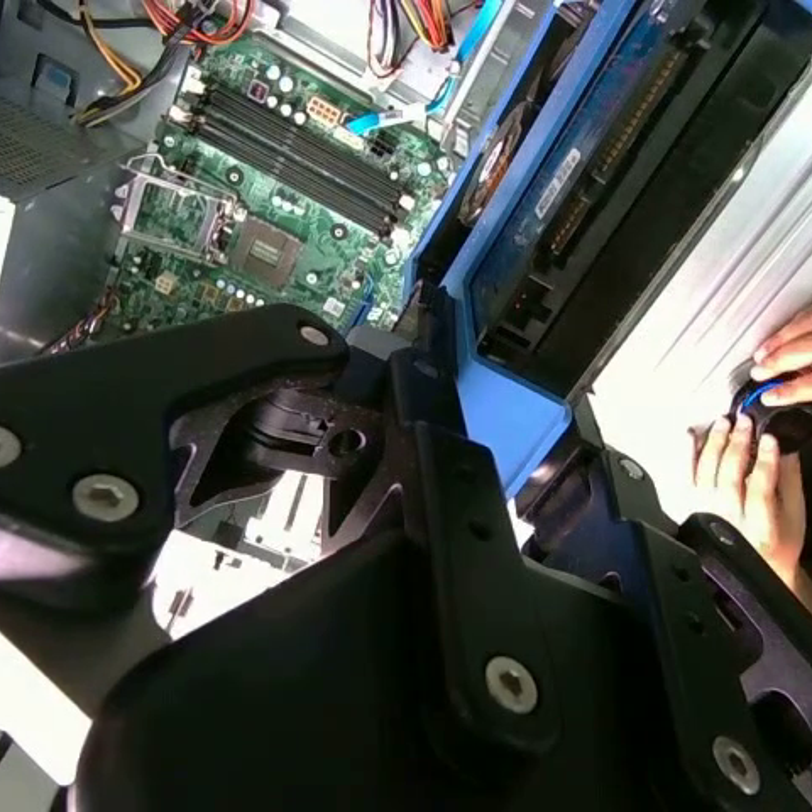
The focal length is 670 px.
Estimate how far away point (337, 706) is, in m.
0.062
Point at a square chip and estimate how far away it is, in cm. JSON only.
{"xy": [264, 252], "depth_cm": 45.5}
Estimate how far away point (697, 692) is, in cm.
7.6
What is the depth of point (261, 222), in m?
0.442
